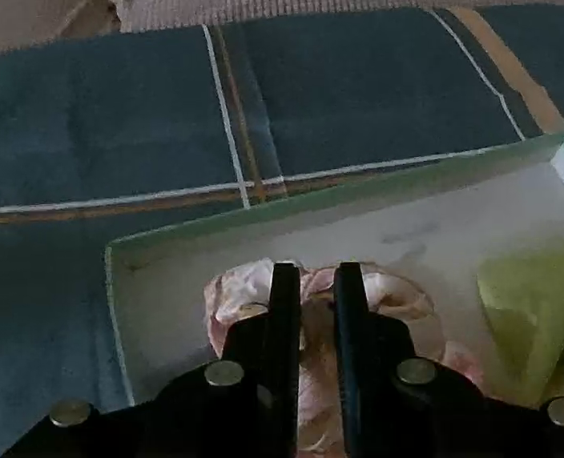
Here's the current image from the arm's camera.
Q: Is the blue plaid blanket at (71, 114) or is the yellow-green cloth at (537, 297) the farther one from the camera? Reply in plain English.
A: When the blue plaid blanket at (71, 114) and the yellow-green cloth at (537, 297) are compared by camera distance, the farther is the blue plaid blanket.
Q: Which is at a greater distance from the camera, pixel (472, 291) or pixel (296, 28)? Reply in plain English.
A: Between pixel (472, 291) and pixel (296, 28), the one lying at greater depth is pixel (296, 28).
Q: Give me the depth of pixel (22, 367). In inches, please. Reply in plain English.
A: The photo places pixel (22, 367) at a depth of 8.6 inches.
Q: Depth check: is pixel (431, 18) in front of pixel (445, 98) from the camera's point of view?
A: No.
